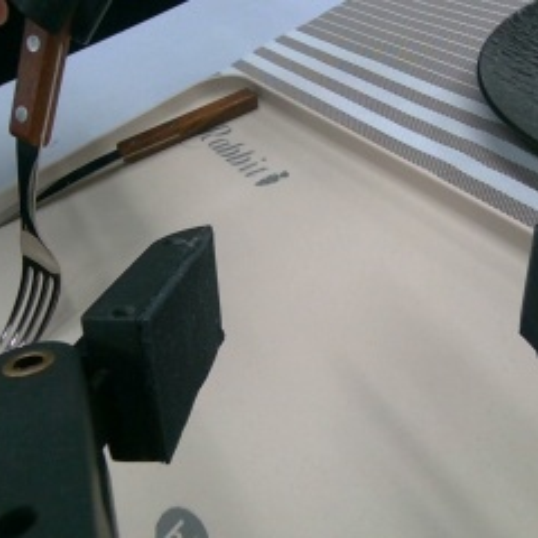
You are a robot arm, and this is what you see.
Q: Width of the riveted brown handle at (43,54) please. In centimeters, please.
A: 1.5 cm
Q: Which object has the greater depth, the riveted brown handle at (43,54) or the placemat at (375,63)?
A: The placemat
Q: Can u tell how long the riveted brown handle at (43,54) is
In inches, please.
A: 1.6 in
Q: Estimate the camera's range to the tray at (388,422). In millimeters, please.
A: 178 mm
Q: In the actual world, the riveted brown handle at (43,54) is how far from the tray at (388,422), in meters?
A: 0.185 m
